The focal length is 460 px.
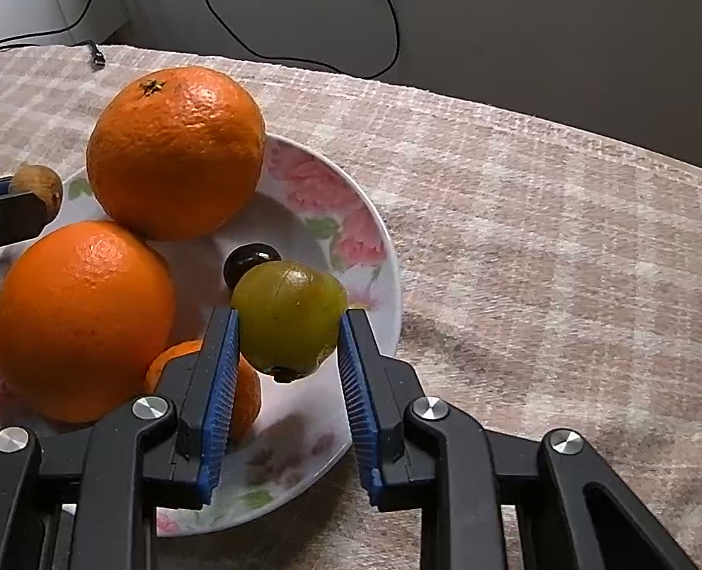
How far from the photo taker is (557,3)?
1.298ft

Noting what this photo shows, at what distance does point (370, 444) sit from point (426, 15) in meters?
0.518

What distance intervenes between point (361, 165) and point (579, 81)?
15.86 inches

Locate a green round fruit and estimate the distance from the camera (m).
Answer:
[289,316], 0.119 m

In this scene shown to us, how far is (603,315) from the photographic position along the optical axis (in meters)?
0.187

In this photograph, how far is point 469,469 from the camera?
0.234 feet

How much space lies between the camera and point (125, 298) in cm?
13.4

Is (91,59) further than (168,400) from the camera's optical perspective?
Yes

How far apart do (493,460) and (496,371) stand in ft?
0.358

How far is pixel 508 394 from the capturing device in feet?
0.565

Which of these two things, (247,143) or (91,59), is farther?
(91,59)

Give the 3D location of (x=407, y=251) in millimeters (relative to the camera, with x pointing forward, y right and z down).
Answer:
(208, 26, -15)

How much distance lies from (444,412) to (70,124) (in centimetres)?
30.7

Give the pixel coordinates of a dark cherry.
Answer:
[246,260]

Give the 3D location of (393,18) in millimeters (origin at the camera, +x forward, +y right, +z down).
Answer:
(482, 60, -313)

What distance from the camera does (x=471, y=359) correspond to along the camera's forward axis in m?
0.181

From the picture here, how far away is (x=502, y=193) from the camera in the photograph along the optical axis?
0.731 feet

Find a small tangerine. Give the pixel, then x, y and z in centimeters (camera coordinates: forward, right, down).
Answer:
(247,400), at (14.2, -3.2, 3.8)

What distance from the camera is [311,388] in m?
0.157

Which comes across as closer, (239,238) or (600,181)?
(239,238)
